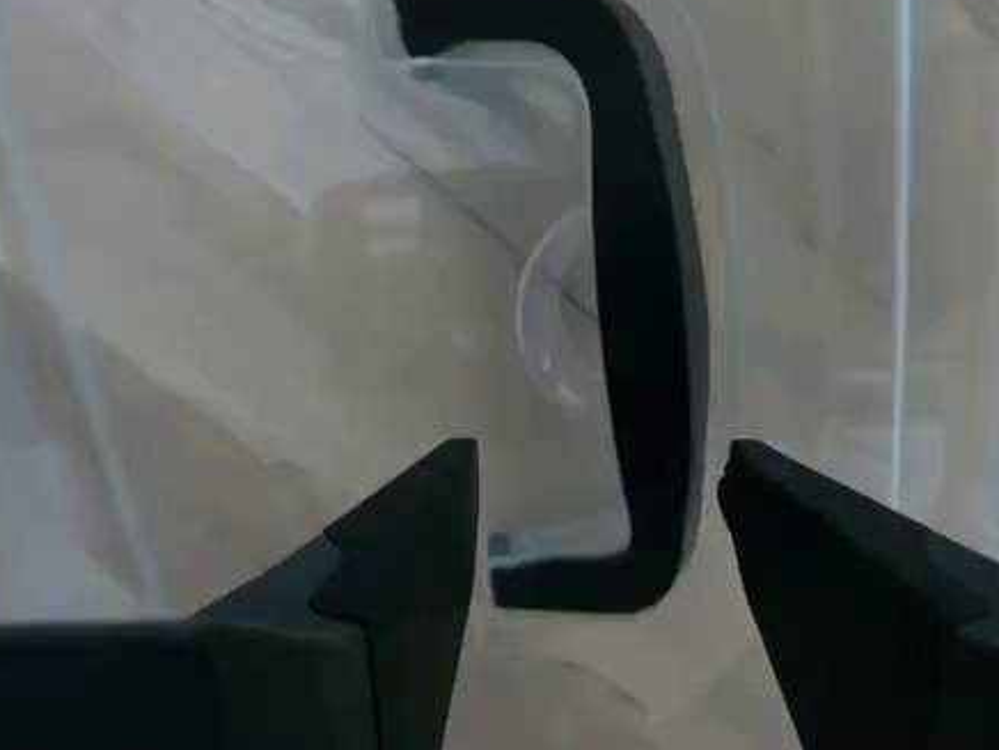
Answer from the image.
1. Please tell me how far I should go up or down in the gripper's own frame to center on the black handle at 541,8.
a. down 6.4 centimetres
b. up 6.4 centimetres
b. up 6.4 centimetres
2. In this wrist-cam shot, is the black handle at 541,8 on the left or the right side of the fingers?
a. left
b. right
a. left
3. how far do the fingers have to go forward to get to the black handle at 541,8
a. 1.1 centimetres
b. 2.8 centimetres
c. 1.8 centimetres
b. 2.8 centimetres
